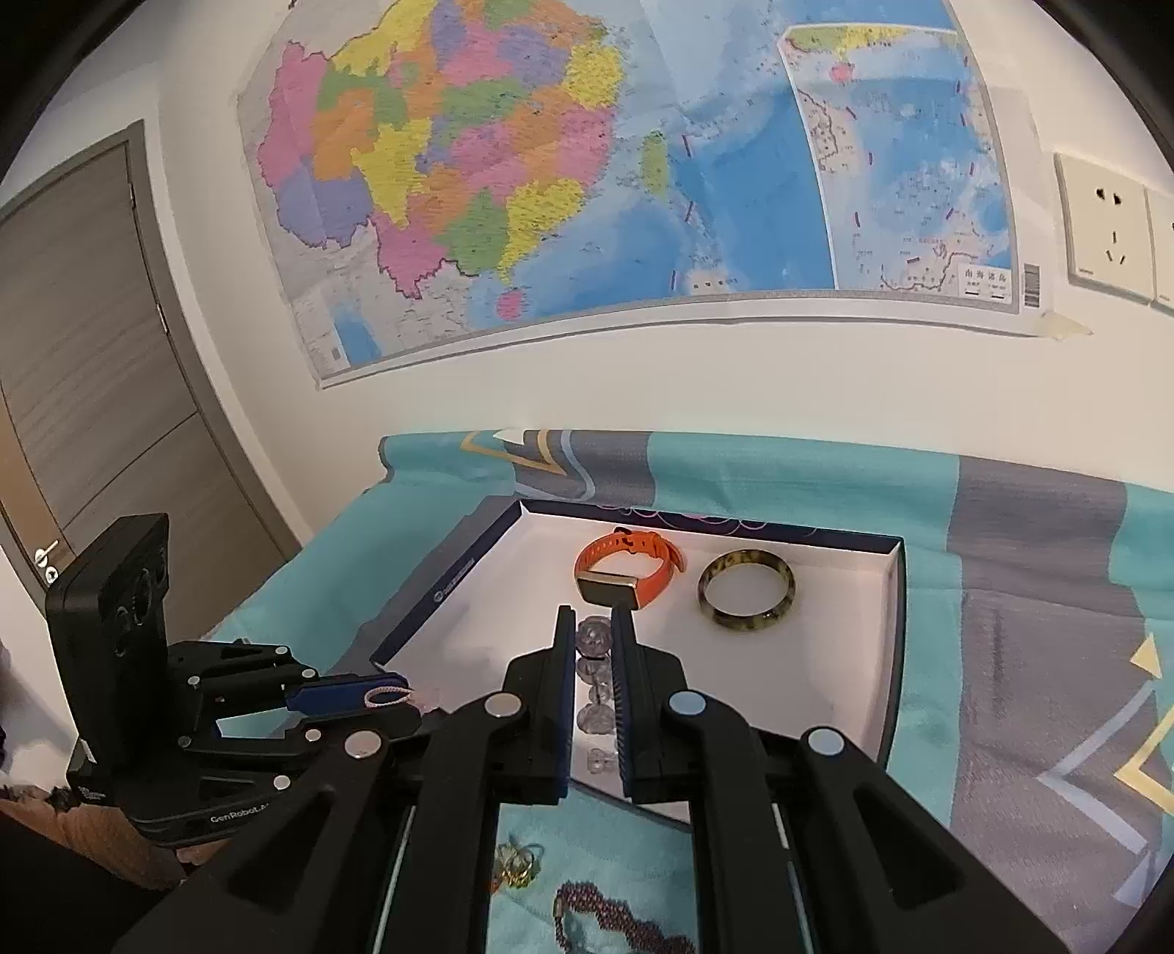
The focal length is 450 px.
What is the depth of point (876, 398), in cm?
26.3
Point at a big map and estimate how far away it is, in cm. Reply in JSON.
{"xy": [467, 170], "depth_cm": 30.5}
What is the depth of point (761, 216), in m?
0.23
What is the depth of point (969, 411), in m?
0.22
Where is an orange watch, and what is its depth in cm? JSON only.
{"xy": [617, 591], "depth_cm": 27.7}
